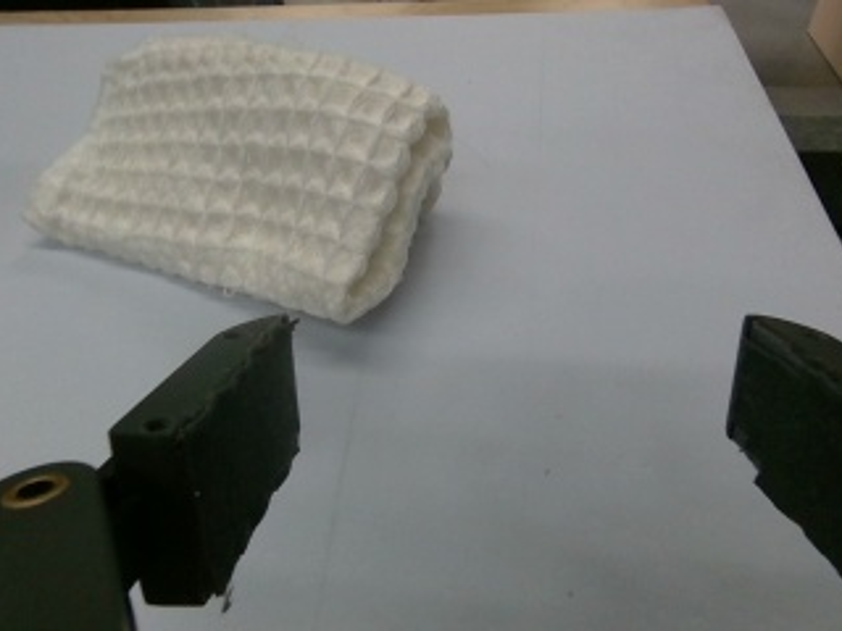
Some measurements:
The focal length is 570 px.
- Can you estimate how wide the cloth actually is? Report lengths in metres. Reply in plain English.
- A gripper closing on the cloth needs an opening of about 0.083m.
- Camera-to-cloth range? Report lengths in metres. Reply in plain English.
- In camera coordinates, the cloth has a depth of 0.187m.
